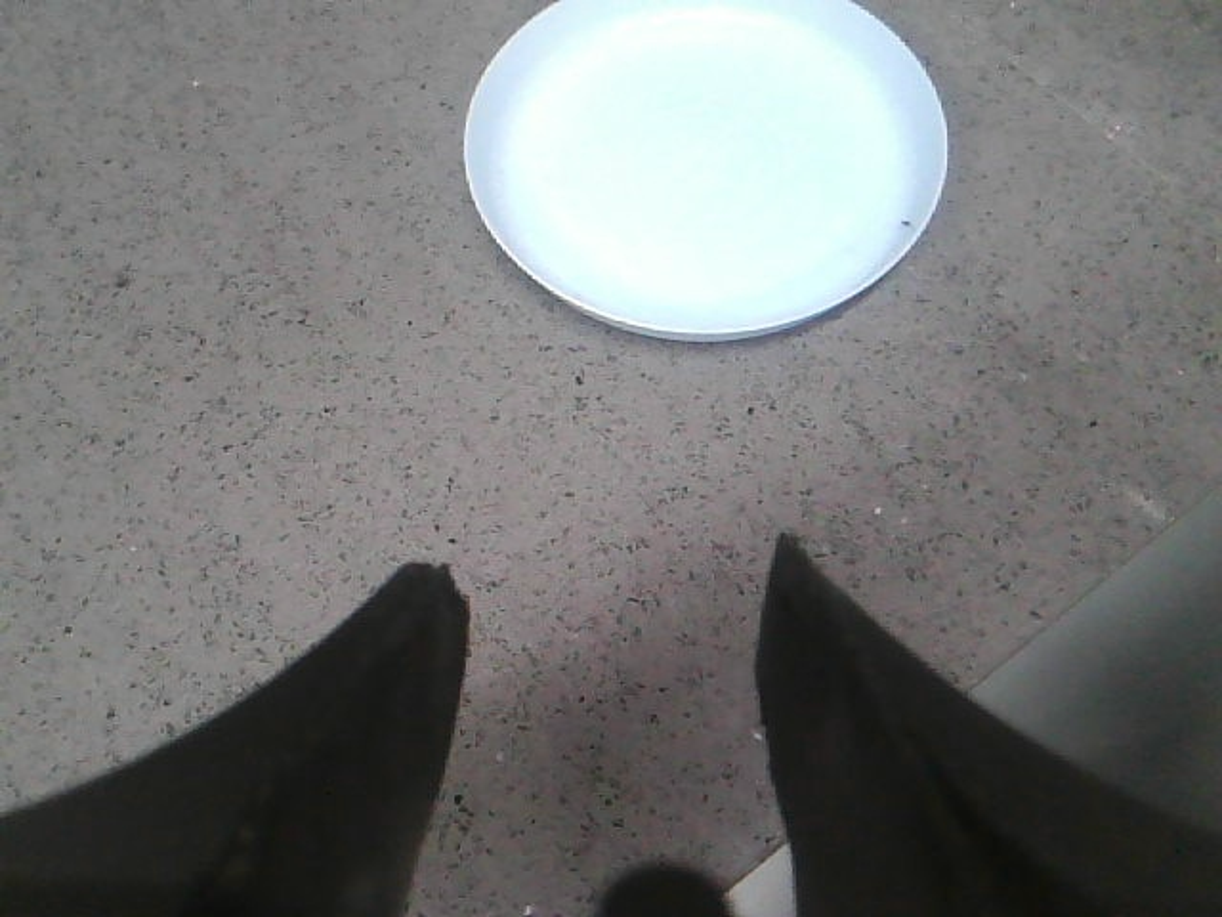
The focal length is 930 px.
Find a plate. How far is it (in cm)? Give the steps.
Pixel: (707, 170)
Endpoints: (466, 170), (946, 170)
Span in pixels = 946 - 466 = 480 px
Real span ≈ 18.0 cm
Depth = focal length × real span / span in pixels = 930 × 18.0 / 480 = 34.9 cm
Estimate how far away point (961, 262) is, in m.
0.351
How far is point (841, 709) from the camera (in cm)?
9.5
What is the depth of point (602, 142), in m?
0.378
